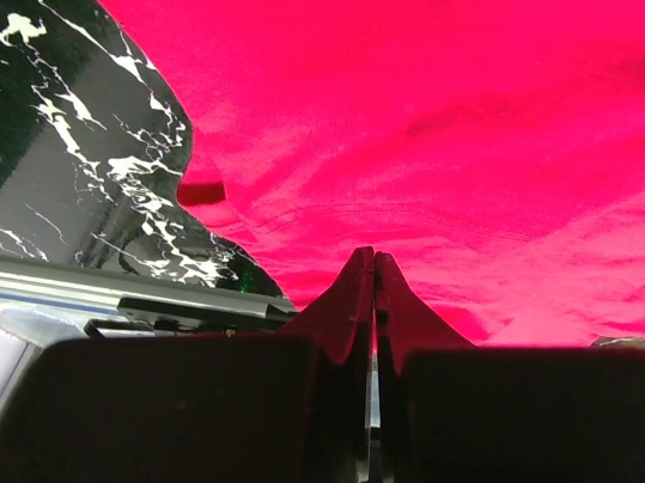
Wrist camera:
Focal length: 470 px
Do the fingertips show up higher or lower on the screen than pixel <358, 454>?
higher

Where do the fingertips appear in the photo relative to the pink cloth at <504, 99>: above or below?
below

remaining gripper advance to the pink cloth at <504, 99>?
44 mm

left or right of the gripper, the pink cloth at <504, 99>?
right

